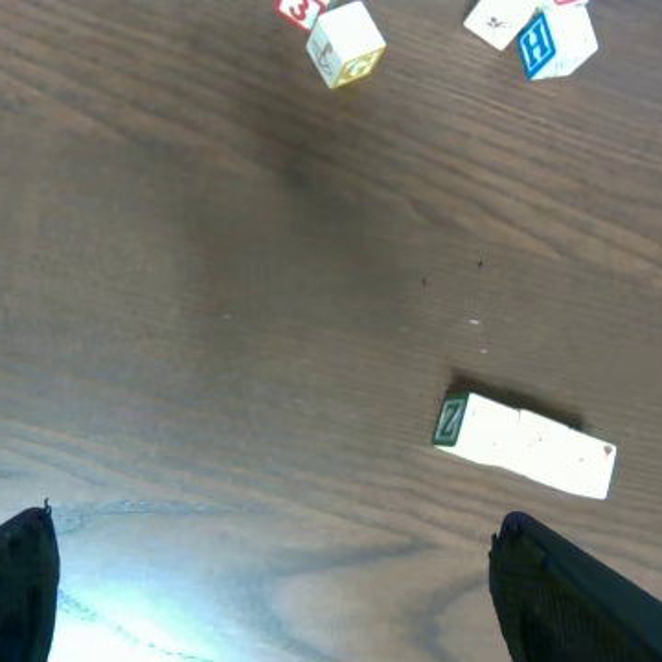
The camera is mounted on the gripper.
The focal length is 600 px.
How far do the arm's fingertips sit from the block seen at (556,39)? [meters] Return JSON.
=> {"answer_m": 0.371}
